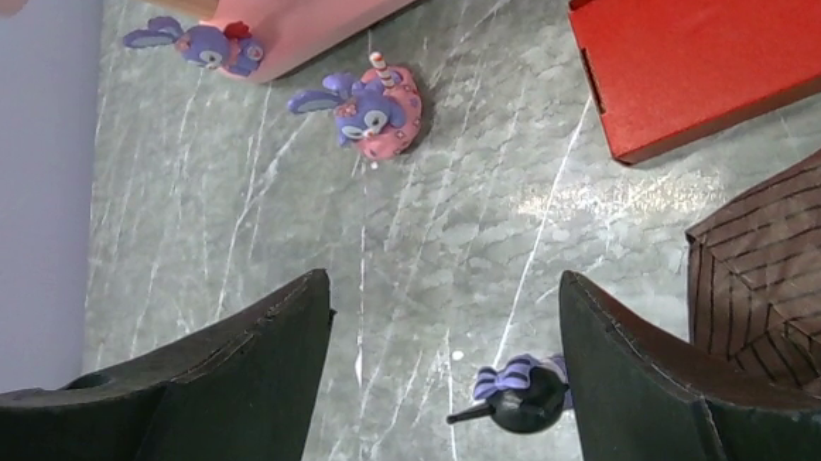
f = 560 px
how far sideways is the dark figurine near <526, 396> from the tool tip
3.3 centimetres right.
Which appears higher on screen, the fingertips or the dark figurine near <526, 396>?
The fingertips.
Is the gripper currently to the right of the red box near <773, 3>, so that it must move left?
Nope.
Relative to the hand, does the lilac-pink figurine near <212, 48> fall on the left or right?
Left.
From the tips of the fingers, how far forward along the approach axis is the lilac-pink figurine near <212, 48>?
26.4 centimetres.
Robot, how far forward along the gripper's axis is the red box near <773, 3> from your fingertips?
12.5 centimetres.
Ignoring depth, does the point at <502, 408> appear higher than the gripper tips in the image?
Nope.
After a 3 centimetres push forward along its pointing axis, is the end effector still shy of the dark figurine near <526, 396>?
Nope.
